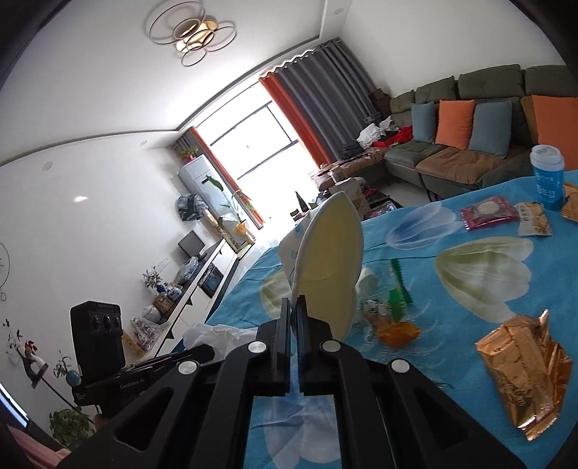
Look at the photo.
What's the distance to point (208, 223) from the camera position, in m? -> 3.379
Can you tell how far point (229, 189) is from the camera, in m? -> 3.662
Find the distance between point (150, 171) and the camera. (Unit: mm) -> 2711
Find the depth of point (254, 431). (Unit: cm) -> 17.2
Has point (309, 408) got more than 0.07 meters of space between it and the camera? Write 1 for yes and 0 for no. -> 1
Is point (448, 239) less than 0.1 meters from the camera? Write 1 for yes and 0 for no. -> 0
